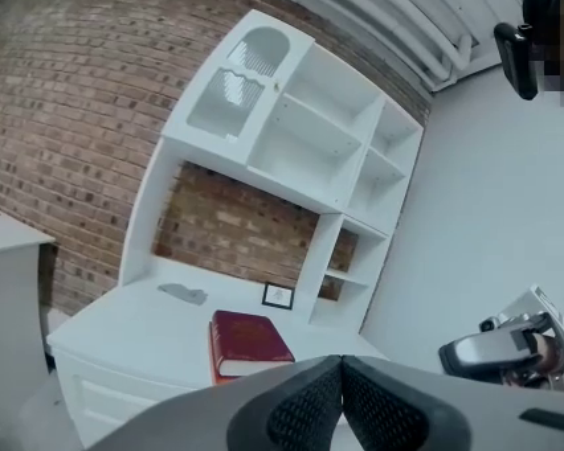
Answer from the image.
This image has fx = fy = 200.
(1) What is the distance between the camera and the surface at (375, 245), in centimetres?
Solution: 92.1 cm.
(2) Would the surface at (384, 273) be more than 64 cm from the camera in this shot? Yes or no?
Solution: Yes.
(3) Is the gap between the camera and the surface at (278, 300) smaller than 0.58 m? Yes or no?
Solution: No.
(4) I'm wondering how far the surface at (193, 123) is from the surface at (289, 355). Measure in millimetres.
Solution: 742 mm.
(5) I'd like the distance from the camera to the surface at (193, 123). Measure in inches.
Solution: 25.9 in.
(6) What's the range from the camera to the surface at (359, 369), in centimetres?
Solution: 7.3 cm.
